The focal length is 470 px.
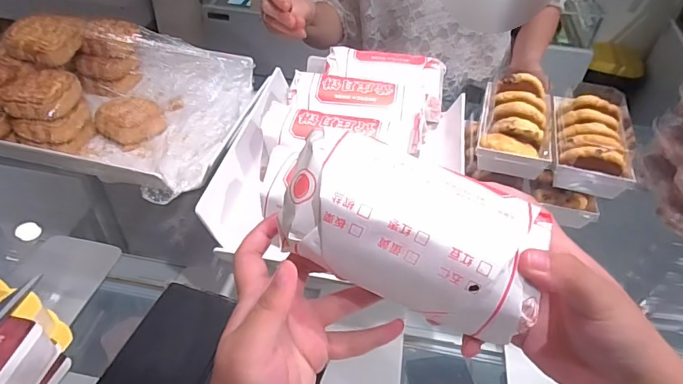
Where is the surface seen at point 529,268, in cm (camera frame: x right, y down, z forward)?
(9.7, 3.9, 24.0)

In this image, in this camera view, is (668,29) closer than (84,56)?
No

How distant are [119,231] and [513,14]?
1.030 metres

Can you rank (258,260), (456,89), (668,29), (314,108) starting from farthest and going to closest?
(668,29) > (456,89) > (314,108) > (258,260)

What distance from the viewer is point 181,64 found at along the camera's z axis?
0.644 metres

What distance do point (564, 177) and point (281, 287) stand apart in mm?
347

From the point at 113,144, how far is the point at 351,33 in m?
0.508

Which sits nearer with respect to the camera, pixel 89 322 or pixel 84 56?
pixel 84 56

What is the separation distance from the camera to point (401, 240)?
0.797ft

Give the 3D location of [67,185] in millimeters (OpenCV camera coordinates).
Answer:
(-580, -13, 986)

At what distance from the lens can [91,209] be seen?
3.490 ft

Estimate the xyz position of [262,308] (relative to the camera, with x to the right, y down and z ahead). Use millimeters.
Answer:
(-43, 63, 253)

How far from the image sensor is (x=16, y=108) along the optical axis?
53.4cm

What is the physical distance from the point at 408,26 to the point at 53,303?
73.5 centimetres

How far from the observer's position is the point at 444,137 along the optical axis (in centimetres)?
63.9

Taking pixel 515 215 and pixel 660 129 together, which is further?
pixel 660 129

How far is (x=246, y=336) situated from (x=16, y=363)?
228 millimetres

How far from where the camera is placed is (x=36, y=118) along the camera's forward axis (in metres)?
0.535

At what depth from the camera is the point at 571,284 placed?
24.0 centimetres

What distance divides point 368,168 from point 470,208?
59 mm

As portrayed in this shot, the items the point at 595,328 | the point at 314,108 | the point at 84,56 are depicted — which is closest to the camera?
the point at 595,328

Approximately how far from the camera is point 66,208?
3.342ft

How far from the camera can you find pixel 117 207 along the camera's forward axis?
1129 millimetres
